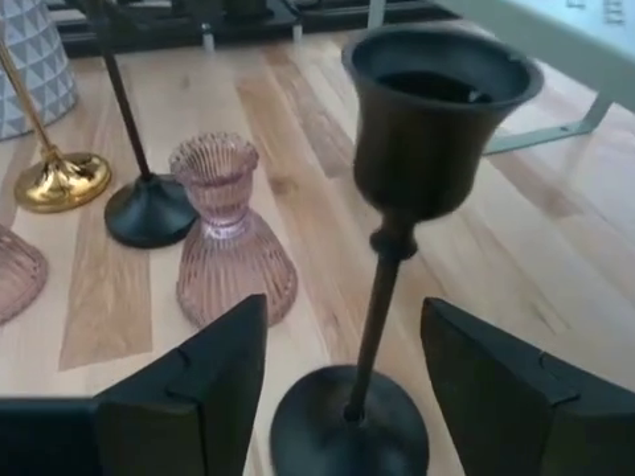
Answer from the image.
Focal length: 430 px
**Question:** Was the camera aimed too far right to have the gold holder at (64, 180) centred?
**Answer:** yes

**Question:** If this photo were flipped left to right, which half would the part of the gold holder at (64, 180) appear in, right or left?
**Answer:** right

